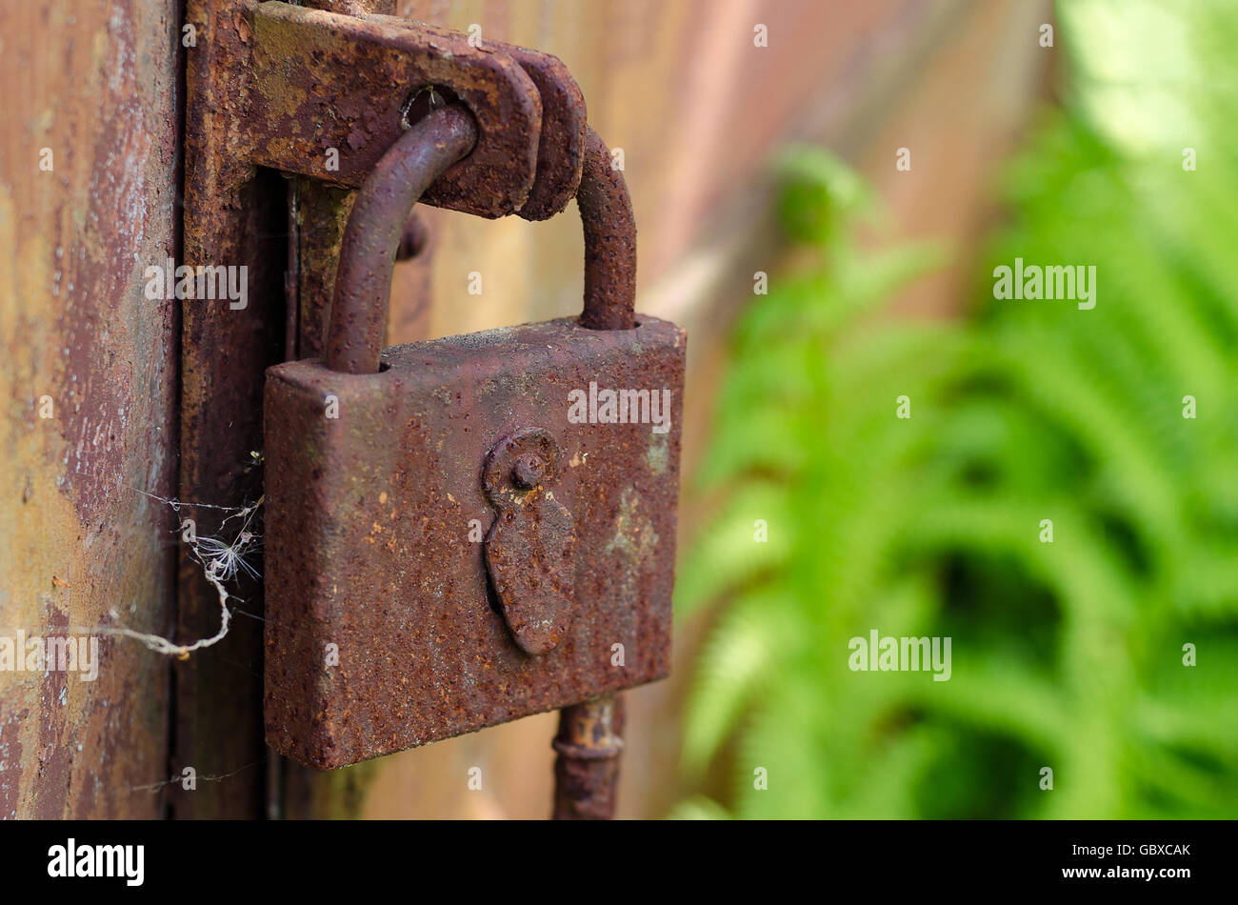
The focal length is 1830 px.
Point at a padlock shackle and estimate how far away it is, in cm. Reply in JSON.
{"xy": [405, 193], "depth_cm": 27.3}
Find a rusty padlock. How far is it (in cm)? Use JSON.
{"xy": [469, 494], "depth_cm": 29.2}
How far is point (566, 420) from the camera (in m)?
0.303
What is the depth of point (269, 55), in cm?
28.8
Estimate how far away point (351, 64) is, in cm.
28.4
